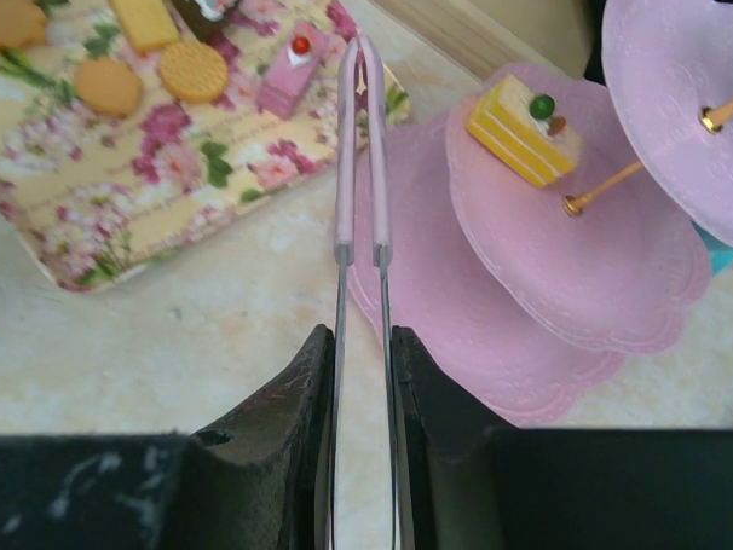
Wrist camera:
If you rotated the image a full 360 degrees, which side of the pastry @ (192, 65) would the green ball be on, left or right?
Right

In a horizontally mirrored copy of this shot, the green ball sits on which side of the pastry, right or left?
Left

